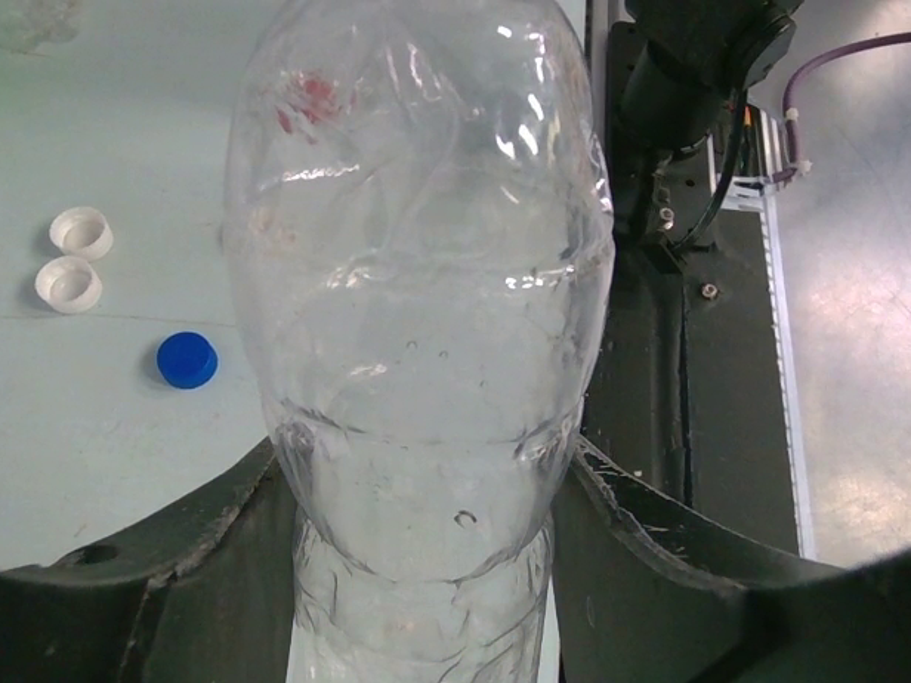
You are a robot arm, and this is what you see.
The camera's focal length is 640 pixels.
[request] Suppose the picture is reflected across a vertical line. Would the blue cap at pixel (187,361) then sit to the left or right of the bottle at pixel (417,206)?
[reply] right
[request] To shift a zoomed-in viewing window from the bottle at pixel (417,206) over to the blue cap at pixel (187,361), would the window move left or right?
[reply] left
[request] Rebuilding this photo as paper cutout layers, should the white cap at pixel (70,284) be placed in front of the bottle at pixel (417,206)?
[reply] no
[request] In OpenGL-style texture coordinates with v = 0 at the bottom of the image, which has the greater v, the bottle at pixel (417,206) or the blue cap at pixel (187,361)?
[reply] the bottle
